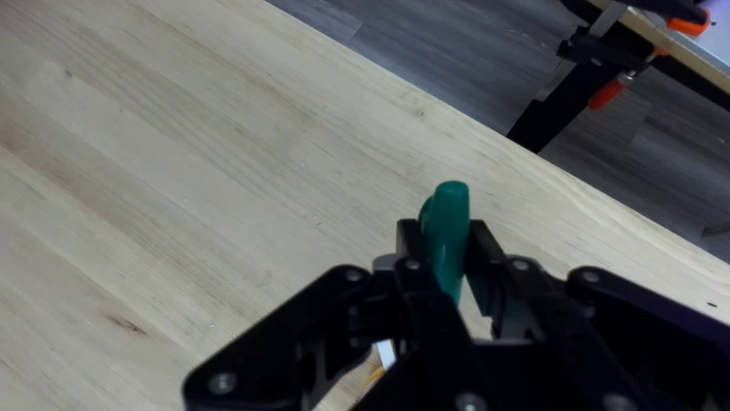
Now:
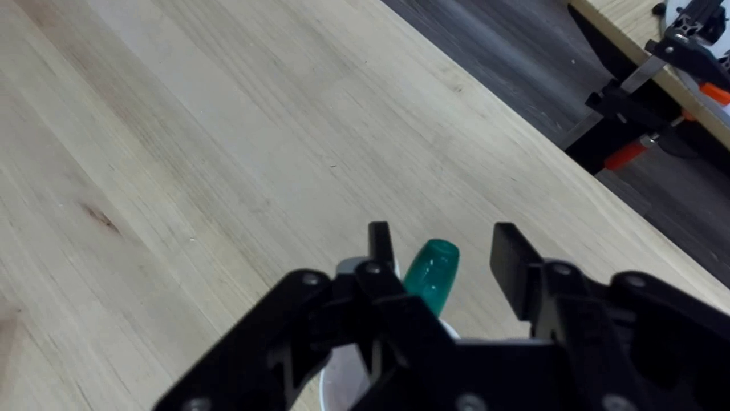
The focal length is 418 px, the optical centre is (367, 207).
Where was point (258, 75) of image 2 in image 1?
[227, 148]
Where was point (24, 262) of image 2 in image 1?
[75, 380]
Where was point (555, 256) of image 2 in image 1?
[541, 260]
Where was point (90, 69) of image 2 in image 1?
[72, 184]
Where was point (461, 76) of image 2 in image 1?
[419, 98]
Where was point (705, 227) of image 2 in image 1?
[710, 112]
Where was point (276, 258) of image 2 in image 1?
hidden
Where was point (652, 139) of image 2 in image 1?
[630, 76]
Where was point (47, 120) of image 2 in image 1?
[51, 244]
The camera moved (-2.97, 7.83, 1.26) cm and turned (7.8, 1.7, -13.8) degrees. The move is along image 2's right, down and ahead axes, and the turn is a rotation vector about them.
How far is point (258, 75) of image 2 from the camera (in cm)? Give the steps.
Match in image 1: (227, 148)
Lens distortion: small
With the camera's turn undone = (227, 148) rotated by (-7.8, -1.7, 13.8) degrees = (227, 172)
Parallax in y = 172 - 75 = 97 px
Pixels from centre = 172 - 207 = -35 px
Depth = (focal length * move down - pixels from centre * move ahead) / parallax = (418 * 7.83 - (-35) * 1.26) / 97 = (3272.94 - (-44.1)) / 97 = 3317.04 / 97 = 34.2 cm
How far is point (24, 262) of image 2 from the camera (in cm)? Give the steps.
Match in image 1: (75, 380)
Lens distortion: small
With the camera's turn undone = (75, 380) rotated by (-7.8, -1.7, 13.8) degrees = (-4, 370)
Parallax in y = 370 - 262 = 108 px
Pixels from centre = 370 - 207 = 163 px
Depth = (focal length * move down - pixels from centre * move ahead) / parallax = (418 * 7.83 - 163 * 1.26) / 108 = (3272.94 - 205.38) / 108 = 3067.56 / 108 = 28.4 cm
